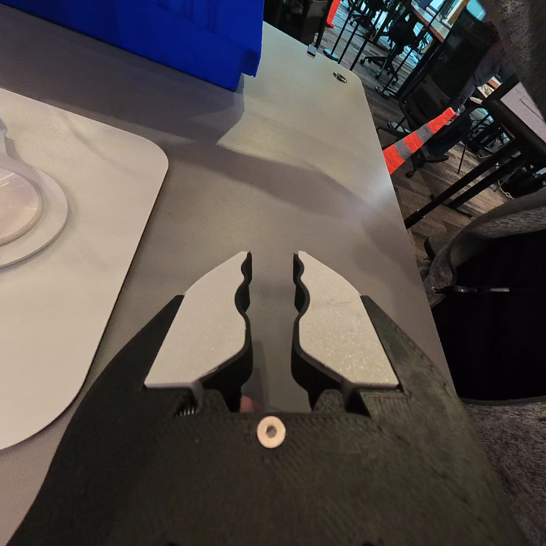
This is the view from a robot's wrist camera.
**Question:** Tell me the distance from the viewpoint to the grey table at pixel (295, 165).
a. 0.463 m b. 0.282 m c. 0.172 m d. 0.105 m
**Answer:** b

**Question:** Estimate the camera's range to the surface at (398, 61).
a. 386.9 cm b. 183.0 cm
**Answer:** a

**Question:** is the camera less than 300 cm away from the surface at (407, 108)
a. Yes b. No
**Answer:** a

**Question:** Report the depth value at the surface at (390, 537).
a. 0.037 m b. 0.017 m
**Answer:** a

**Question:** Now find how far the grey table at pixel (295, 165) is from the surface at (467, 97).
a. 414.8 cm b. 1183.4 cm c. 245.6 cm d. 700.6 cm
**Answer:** c

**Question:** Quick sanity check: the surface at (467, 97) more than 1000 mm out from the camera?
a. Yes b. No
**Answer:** a

